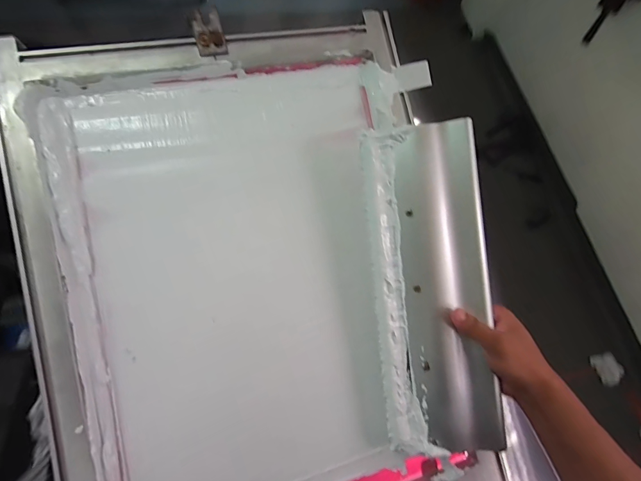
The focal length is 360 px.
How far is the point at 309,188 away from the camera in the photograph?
0.536 m

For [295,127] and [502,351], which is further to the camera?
[295,127]

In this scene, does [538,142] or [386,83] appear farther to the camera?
[538,142]

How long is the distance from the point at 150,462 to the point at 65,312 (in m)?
0.208

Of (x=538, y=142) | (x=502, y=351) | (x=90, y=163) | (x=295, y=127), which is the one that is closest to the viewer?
(x=502, y=351)

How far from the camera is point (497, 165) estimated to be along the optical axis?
5.770ft

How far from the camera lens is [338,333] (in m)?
0.529

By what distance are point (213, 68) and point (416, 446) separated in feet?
1.858

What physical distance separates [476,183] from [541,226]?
4.879ft

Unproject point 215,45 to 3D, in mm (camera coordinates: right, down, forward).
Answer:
(-141, -261, 478)

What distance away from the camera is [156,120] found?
47.9 centimetres

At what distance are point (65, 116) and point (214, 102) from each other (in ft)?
0.606

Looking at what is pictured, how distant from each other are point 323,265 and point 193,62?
0.337 metres

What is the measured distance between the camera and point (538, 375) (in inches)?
15.75

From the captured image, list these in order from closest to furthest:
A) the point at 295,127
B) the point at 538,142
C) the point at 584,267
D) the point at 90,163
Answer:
1. the point at 90,163
2. the point at 295,127
3. the point at 584,267
4. the point at 538,142

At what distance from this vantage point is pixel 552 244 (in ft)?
5.270

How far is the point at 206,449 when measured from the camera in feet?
1.474

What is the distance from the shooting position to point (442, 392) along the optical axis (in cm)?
44.2

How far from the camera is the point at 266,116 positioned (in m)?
0.514

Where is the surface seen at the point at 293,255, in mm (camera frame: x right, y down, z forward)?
(-41, 23, 545)

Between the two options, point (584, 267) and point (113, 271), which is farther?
point (584, 267)

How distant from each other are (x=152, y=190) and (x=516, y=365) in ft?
1.640

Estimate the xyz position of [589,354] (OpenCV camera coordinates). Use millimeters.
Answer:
(1051, 447, 1393)
